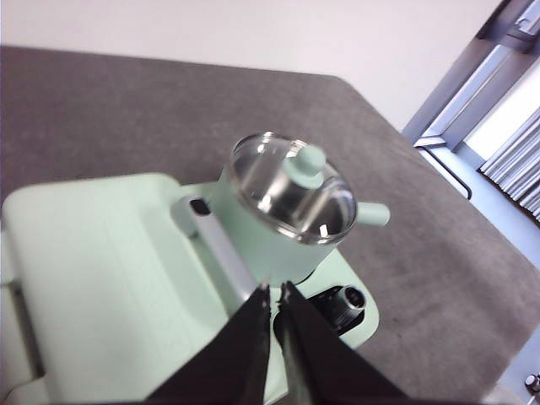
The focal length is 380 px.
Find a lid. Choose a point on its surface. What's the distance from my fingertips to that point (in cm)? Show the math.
Where the fingertips would meet: at (279, 294), depth ~ 12.3 cm
Lid: at (293, 188), depth ~ 40.1 cm
Forward = object depth - fingertip depth = 40.1 - 12.3 = 27.8 cm
Right of the fingertips ~ 1.7 cm
Down from the fingertips ~ -4.5 cm
Straight-line distance = sqrt(forward**2 + right**2 + down**2) = sqrt(27.8**2 + 1.7**2 + (-4.5)**2) = 28.2 cm
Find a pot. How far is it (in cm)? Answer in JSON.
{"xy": [270, 240], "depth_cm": 37.2}
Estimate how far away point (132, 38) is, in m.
0.698
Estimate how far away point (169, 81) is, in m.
0.720
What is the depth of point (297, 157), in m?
0.398
